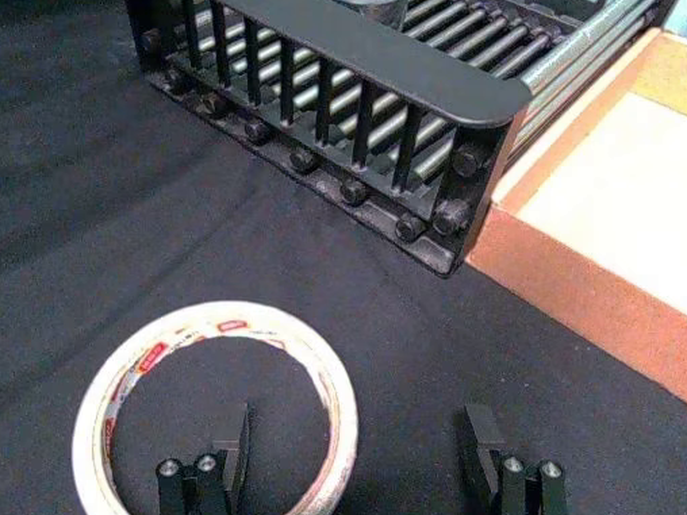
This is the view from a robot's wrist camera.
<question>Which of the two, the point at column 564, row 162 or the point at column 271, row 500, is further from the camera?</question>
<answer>The point at column 564, row 162.</answer>
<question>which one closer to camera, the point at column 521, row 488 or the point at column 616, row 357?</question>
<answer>The point at column 521, row 488 is nearer.</answer>
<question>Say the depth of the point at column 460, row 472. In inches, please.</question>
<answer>The point at column 460, row 472 sits about 7.0 inches away.</answer>
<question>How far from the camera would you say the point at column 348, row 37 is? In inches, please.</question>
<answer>I'd estimate 7.3 inches.</answer>
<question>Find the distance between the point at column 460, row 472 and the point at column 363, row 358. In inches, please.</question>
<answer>approx 2.1 inches</answer>
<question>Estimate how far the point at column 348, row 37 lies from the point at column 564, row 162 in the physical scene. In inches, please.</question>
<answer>Close to 6.2 inches.</answer>
